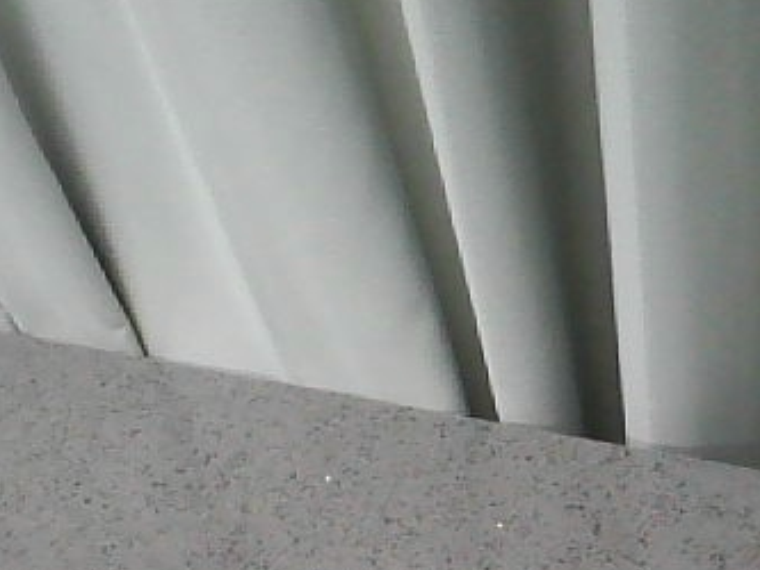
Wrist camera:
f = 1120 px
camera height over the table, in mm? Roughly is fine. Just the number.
325
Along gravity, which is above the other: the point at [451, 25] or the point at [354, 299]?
point at [451, 25]
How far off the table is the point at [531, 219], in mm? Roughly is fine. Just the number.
97
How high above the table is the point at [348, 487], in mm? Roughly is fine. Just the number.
0
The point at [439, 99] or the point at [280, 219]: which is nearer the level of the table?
point at [280, 219]
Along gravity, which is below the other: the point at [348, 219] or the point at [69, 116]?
point at [348, 219]
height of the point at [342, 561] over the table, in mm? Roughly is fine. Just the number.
0
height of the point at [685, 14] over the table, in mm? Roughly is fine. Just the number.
183
